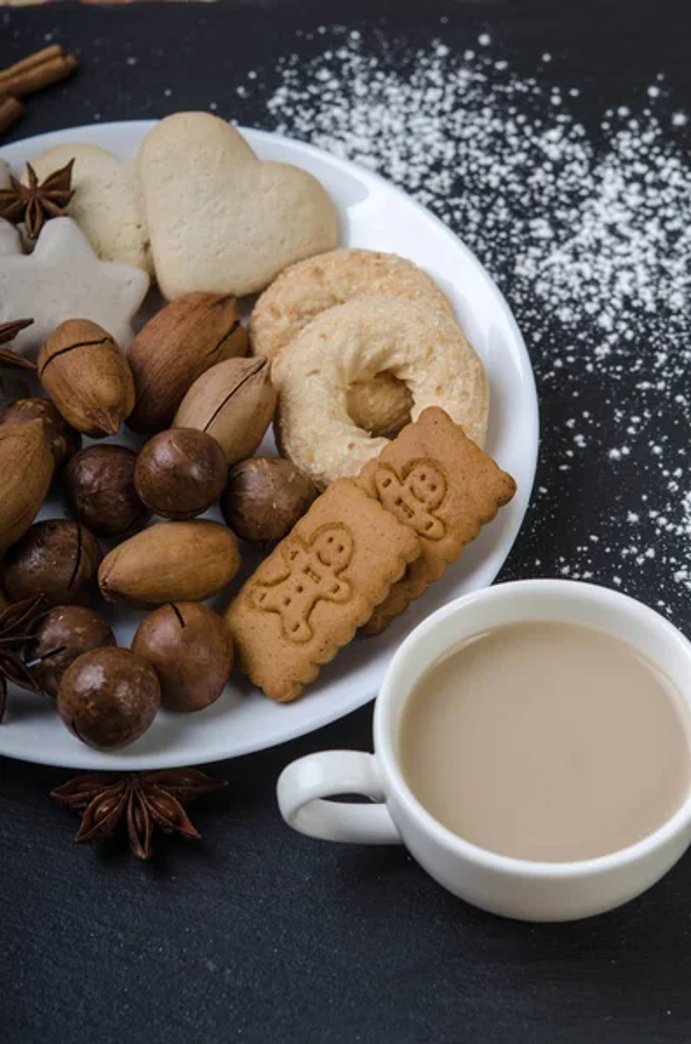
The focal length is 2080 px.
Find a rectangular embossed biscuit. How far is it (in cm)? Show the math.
Location: (434, 500)
Endpoints: (380, 630), (449, 418)
Apparent size = √((449 − 380)² + (630 − 418)²) = 223 px
Actual size ≈ 5.2 cm
Distance from the camera = focal length × actual size / apparent size = 2080 × 5.2 / 223 = 48.5 cm
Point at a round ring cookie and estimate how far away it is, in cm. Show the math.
Location: (362, 359)
Endpoints: (277, 414), (467, 343)
Apparent size = √((467 − 277)² + (414 − 343)²) = 203 px
Actual size ≈ 5.0 cm
Distance from the camera = focal length × actual size / apparent size = 2080 × 5.0 / 203 = 51.2 cm
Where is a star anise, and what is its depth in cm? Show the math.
Location: (136, 804)
Endpoints: (51, 796), (225, 785)
Apparent size = √((225 − 51)² + (796 − 785)²) = 174 px
Actual size ≈ 3.9 cm
Distance from the camera = focal length × actual size / apparent size = 2080 × 3.9 / 174 = 46.6 cm
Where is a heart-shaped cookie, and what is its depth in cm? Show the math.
Location: (225, 209)
Endpoints: (140, 159), (308, 256)
Apparent size = √((308 − 140)² + (256 − 159)²) = 194 px
Actual size ≈ 5.0 cm
Distance from the camera = focal length × actual size / apparent size = 2080 × 5.0 / 194 = 53.6 cm
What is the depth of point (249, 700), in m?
0.47
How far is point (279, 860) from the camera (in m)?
0.46
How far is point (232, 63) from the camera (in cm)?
62.3
